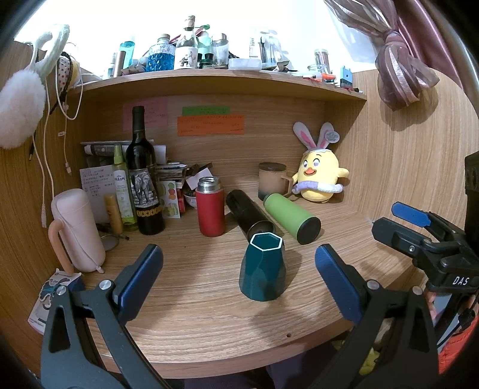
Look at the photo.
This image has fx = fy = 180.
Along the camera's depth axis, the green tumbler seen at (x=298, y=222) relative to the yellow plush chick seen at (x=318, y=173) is closer.
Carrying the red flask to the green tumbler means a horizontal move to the right in the frame.
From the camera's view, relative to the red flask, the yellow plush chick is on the right.
